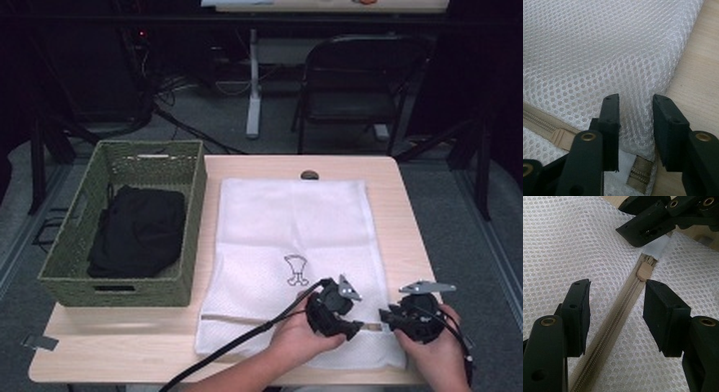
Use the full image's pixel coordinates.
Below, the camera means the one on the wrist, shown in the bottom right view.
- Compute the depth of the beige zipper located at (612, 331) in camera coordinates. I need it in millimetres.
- Its depth is about 121 mm.
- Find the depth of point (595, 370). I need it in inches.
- Looks like 4.3 in.
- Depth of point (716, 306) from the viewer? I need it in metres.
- Maybe 0.144 m.
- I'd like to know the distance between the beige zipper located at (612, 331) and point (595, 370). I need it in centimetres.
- It's about 2.7 cm.
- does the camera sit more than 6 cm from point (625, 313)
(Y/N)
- Y
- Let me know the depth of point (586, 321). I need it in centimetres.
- Approximately 8.1 cm.
